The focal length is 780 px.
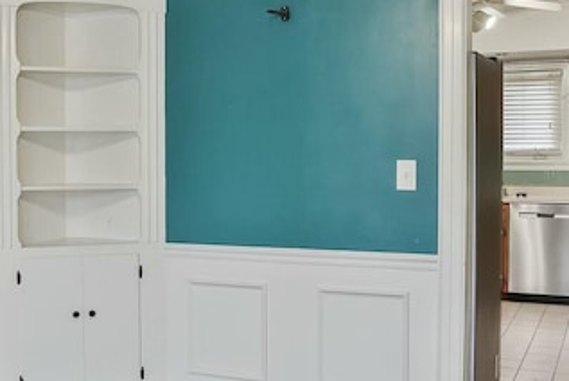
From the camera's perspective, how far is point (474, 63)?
11.6ft

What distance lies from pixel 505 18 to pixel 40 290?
16.5ft

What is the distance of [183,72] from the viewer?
3911mm

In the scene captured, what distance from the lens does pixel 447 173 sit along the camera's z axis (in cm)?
340

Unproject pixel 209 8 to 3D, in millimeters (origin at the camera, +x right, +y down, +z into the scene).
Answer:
(-374, -900, 3851)

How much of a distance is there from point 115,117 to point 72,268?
82 centimetres

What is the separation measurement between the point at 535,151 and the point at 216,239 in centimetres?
459

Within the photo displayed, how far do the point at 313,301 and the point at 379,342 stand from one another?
358mm

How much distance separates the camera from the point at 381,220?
11.6ft

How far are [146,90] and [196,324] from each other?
1200 millimetres

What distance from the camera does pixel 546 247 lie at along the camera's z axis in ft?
22.7

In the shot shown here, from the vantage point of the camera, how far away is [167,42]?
393cm

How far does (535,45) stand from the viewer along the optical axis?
7044mm

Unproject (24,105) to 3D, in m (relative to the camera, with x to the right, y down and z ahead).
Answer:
(-1.30, -0.43, 3.86)

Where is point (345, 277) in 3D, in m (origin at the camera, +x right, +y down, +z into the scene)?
(0.28, 0.40, 3.61)

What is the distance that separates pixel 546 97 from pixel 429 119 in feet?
14.6

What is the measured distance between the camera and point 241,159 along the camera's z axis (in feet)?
12.5

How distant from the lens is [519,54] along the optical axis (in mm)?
7181
